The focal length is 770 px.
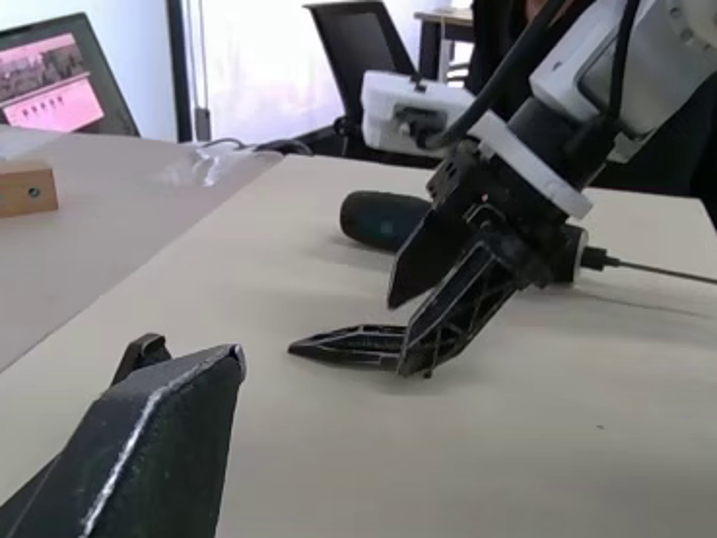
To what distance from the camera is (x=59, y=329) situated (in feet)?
1.39

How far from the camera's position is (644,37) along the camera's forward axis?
1.027ft

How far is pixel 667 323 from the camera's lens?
44.0 centimetres

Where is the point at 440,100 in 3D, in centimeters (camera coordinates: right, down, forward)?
(4.1, -8.5, 38.7)

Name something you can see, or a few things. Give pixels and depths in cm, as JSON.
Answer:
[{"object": "electric screwdriver", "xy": [385, 218], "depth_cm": 52.8}]

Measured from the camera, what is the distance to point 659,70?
31.9cm

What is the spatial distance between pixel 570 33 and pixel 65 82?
856mm

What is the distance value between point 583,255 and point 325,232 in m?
0.19

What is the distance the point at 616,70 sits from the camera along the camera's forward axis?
1.039 feet

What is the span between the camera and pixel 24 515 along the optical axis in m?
0.06

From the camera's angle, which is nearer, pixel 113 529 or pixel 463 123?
pixel 113 529

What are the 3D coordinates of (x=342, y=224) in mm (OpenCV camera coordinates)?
(-11, -31, 545)

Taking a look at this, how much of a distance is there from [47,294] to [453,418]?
0.26 metres

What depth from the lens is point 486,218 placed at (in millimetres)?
341

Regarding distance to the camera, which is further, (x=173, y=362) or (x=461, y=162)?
(x=461, y=162)

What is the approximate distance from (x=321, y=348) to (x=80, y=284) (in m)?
0.18

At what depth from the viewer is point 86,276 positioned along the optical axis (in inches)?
19.12

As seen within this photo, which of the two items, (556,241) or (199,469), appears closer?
(199,469)
